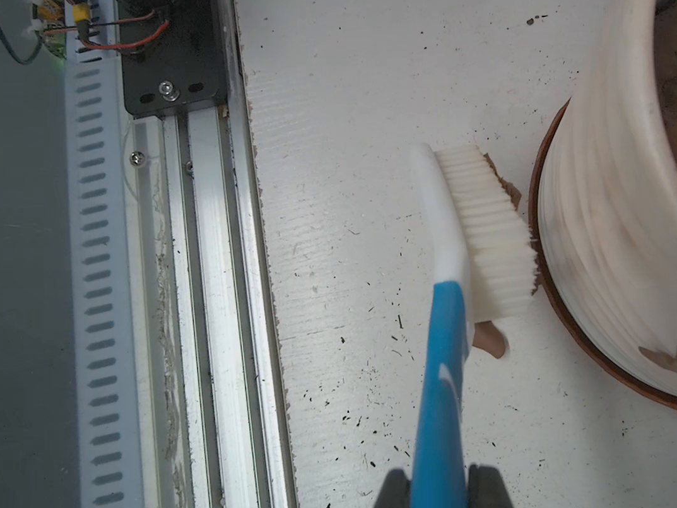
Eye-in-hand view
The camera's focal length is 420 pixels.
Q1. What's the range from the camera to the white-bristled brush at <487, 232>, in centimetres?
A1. 12.2 cm or so.

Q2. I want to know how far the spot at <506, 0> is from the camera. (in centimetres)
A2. 28.6 cm from the camera.

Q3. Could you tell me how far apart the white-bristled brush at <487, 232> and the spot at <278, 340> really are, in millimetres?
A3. Estimated: 190 mm.

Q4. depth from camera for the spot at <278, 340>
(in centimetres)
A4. That's 28.4 cm.

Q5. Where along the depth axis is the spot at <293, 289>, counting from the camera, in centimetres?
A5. It's 28.7 cm away.

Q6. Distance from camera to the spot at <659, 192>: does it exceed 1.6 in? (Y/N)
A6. Y

